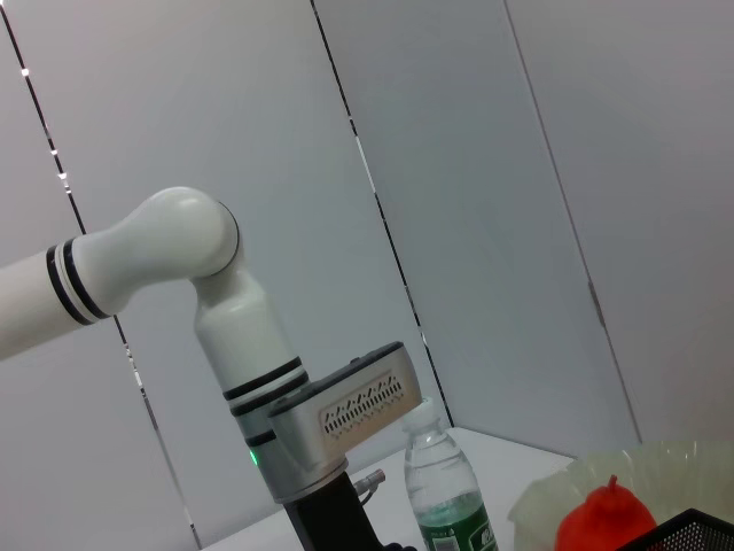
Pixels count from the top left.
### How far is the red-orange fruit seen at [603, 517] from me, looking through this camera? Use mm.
The camera is 548 mm from the red-orange fruit seen at [603, 517].

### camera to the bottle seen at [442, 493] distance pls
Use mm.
About 581 mm from the camera.

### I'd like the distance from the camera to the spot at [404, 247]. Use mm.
The depth is 1028 mm.

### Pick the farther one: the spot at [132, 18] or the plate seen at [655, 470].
The spot at [132, 18], I'd say.

